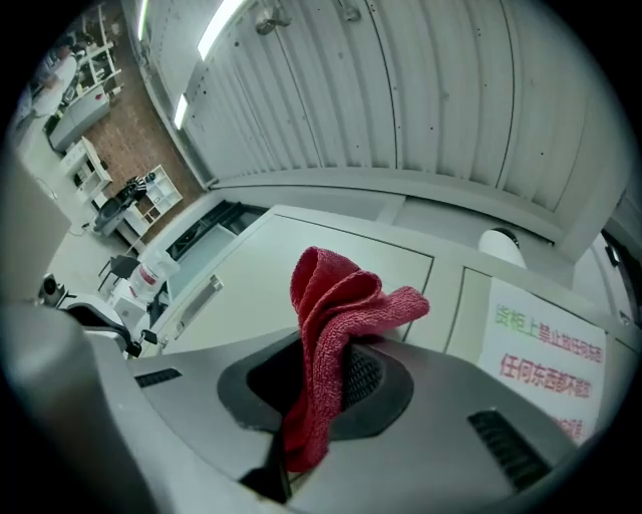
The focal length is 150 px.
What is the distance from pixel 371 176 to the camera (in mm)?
1053

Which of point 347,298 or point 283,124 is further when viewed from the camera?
point 283,124

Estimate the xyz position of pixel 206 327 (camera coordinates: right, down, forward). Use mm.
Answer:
(-136, 89, 146)

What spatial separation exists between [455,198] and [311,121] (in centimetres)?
126.0

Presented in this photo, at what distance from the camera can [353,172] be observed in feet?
3.865

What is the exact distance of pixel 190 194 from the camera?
3.113 meters

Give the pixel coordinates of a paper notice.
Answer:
[548,357]

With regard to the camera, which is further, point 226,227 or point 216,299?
point 226,227

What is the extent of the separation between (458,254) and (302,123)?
157.6 centimetres

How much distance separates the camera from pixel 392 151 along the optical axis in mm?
916

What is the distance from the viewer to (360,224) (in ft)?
0.622

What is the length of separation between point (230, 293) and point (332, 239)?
0.480 ft

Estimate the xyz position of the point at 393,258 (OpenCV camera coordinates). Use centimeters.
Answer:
(7.4, 0.5, 14.2)

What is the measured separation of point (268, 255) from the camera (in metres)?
0.200

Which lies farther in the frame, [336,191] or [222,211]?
[222,211]

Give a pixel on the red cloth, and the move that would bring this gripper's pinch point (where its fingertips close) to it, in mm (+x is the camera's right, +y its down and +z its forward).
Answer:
(337, 322), offset (16, -17, -32)

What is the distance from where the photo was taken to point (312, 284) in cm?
8.8

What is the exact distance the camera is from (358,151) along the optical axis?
109.3 cm

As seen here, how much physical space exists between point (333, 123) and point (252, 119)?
112.5 centimetres
